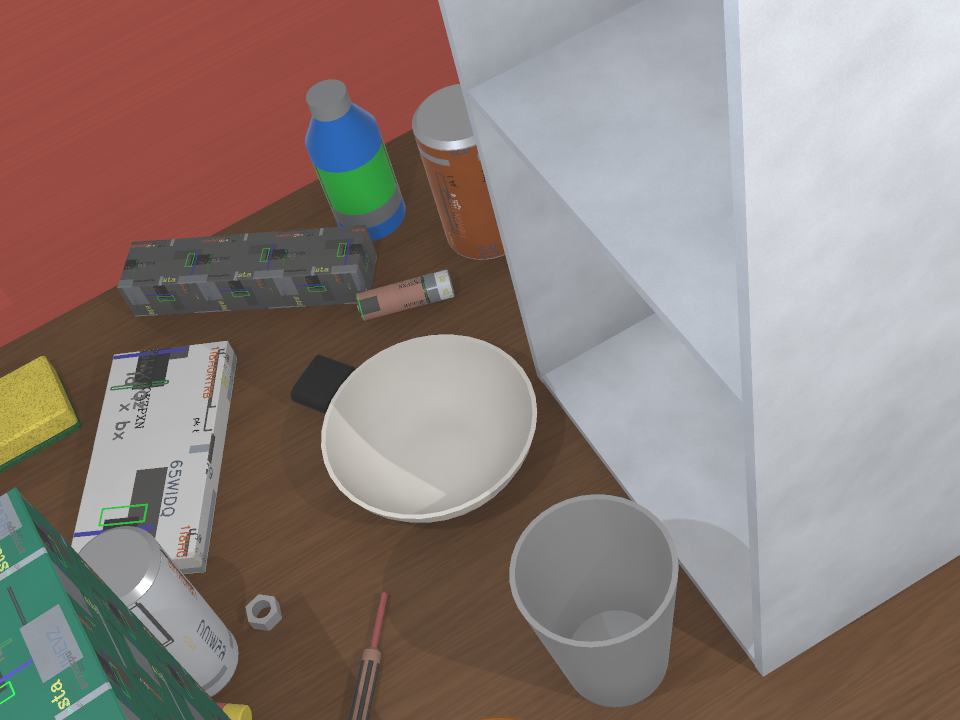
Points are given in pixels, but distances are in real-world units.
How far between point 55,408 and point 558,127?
1.531 ft

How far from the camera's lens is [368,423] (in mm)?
858

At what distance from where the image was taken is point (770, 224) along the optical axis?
428 mm

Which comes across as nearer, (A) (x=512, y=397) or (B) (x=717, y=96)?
(B) (x=717, y=96)

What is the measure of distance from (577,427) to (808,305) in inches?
14.91

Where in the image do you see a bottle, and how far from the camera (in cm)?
(352, 161), 92.1 cm

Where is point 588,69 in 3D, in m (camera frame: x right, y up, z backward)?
(0.057, 0.151, -0.657)

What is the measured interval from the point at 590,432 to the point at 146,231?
60.2 cm

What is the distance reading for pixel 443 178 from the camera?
2.902 feet

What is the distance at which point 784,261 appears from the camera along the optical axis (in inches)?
17.60

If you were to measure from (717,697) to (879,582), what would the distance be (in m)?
0.112

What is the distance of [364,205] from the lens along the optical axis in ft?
3.135

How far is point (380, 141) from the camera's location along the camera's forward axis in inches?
36.85

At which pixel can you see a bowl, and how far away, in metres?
[429,428], 0.863 metres

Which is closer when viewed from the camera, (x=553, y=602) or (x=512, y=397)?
(x=553, y=602)

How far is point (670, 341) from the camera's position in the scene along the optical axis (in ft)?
2.833

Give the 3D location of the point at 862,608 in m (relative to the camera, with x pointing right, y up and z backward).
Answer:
(0.219, -0.142, -0.722)

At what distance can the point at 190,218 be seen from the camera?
1.260 meters
